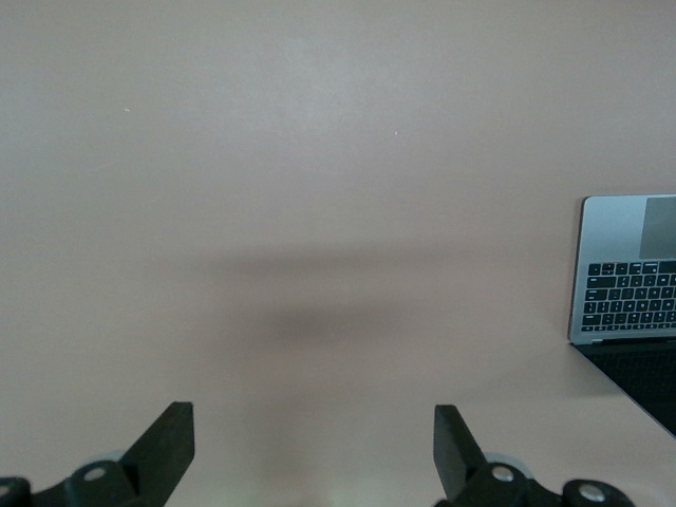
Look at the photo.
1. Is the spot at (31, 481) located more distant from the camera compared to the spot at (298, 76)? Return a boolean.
True
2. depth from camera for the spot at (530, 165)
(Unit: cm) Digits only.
52.3
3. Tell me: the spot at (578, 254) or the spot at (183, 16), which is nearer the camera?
spot at (183, 16)
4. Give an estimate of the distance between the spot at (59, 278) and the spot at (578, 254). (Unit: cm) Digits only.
68.9
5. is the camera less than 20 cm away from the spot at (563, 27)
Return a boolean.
False
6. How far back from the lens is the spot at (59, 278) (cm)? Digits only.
52.8
